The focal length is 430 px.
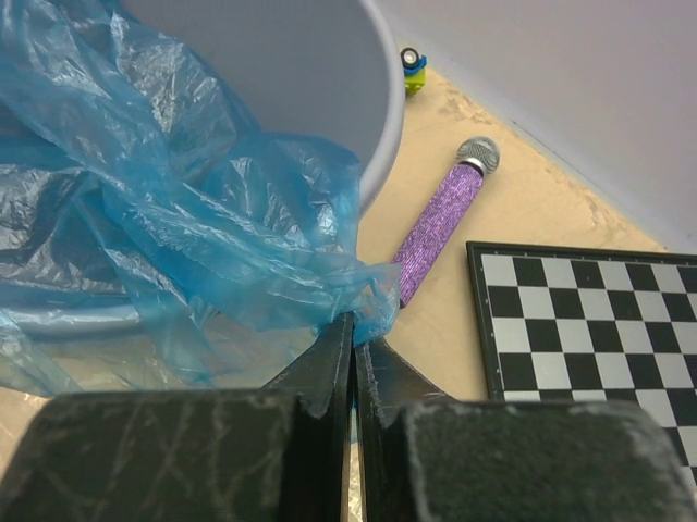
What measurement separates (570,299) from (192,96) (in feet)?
1.330

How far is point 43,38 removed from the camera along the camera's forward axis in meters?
0.223

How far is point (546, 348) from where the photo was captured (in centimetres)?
42.5

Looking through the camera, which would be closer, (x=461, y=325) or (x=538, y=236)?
(x=461, y=325)

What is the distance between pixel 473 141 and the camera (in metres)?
0.493

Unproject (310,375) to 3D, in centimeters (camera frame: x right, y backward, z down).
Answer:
(-1.0, -8.8, 2.2)

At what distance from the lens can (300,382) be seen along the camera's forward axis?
0.085m

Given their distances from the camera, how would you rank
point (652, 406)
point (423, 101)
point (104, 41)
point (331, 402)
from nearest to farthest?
point (331, 402) → point (104, 41) → point (652, 406) → point (423, 101)

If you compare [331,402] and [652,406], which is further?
[652,406]

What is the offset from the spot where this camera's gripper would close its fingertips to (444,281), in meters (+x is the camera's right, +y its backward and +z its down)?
(0.095, -0.308, -0.004)

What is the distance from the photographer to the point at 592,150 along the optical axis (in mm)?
552

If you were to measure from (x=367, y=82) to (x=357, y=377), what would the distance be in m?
0.166

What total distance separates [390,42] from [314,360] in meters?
0.162

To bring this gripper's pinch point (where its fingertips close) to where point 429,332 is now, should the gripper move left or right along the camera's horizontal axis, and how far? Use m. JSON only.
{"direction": "right", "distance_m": 0.074}

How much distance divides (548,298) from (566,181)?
0.633 ft

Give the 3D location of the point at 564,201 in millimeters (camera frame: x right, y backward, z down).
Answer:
(262, -538, -83)

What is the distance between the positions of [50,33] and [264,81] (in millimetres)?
113

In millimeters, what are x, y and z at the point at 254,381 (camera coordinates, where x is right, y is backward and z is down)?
(-40, -165, 44)

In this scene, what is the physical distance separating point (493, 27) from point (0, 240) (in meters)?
0.563

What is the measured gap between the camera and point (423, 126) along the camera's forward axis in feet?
1.798

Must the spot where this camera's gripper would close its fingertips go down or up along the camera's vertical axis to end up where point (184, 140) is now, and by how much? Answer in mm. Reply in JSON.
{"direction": "up", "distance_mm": 91}

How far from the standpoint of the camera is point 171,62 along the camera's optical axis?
256 mm

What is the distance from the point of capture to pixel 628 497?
0.095 feet

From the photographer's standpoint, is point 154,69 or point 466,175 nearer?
point 154,69

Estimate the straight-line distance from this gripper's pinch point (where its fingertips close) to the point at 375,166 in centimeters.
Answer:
7.1

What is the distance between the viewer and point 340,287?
0.135m

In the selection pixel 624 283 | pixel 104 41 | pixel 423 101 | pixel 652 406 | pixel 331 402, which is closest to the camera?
pixel 331 402
